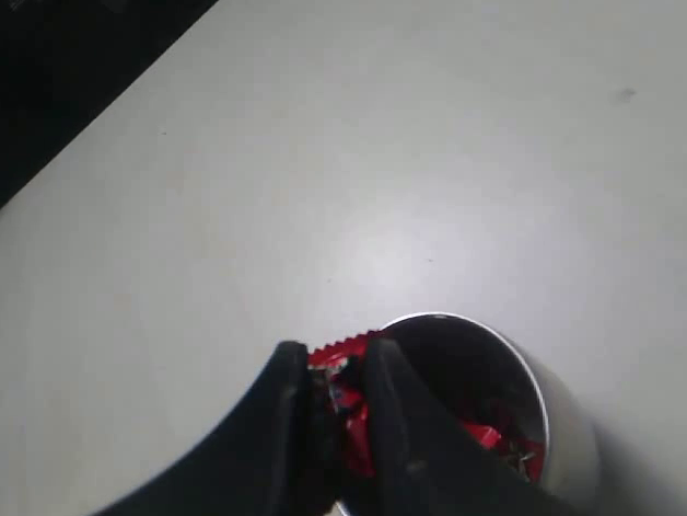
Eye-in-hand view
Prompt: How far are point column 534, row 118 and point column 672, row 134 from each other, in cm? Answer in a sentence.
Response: The distance from point column 534, row 118 to point column 672, row 134 is 6.2 cm.

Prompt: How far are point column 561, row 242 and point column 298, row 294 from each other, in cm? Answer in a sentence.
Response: The distance from point column 561, row 242 to point column 298, row 294 is 13.9 cm.

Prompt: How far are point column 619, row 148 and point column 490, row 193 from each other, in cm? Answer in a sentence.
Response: The distance from point column 619, row 148 to point column 490, row 193 is 5.9 cm.

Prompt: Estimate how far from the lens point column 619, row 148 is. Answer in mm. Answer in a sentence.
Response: Point column 619, row 148 appears at a camera distance of 242 mm.

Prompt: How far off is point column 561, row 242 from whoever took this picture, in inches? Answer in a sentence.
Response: Seen from the camera, point column 561, row 242 lies at a depth of 9.3 in.

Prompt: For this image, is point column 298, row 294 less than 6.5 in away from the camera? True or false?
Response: false

